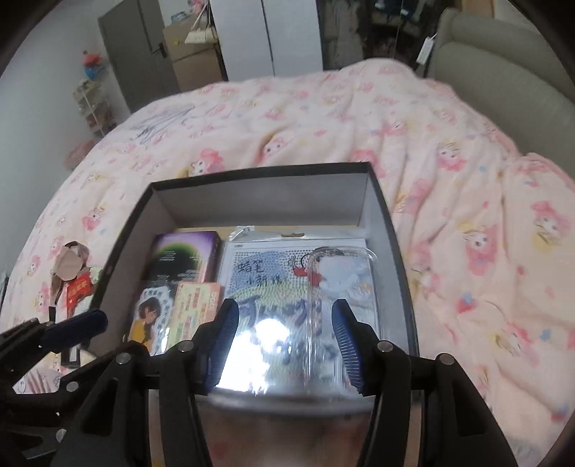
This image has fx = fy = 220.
The surface at (462, 339) lies at roughly 0.165 m from the camera.
In camera coordinates, the surface at (365, 423) has a depth of 0.132 m.
The camera is separated from the surface at (451, 166) by 0.304 m.
